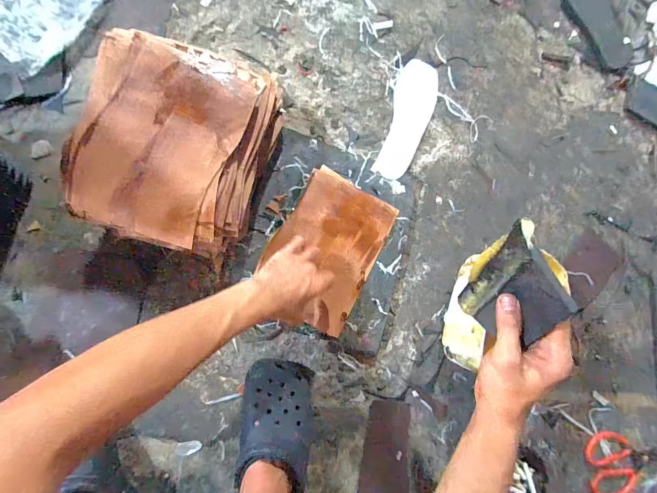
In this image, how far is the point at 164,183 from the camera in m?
0.43

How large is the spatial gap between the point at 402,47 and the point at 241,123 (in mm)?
382

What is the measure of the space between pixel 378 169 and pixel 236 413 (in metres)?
0.47

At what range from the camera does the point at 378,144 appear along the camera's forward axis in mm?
607

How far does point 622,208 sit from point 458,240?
0.37 meters

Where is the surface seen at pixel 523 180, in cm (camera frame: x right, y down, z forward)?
(38.1, -12.8, 64.6)

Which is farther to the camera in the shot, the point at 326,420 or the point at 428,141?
the point at 428,141

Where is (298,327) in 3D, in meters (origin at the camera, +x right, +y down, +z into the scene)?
(-0.049, 0.132, 0.544)

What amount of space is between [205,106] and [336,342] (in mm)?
406

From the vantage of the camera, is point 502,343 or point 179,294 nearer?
point 502,343

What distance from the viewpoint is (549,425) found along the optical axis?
0.59m

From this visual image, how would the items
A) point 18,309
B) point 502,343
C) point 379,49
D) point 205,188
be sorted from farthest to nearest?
point 379,49 > point 18,309 > point 205,188 > point 502,343

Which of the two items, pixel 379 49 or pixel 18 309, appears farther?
pixel 379 49

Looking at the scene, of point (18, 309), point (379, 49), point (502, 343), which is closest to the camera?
point (502, 343)

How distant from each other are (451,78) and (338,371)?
1.928 ft

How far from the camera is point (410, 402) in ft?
1.86

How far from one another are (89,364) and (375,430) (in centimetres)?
45.9

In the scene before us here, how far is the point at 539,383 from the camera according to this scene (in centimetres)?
29.6

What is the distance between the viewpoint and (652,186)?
691 millimetres

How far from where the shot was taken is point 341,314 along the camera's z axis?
55.6 cm

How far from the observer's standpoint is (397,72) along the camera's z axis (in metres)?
0.62

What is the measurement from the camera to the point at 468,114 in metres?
0.64

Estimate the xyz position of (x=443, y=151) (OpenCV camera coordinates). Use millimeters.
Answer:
(218, -178, 625)
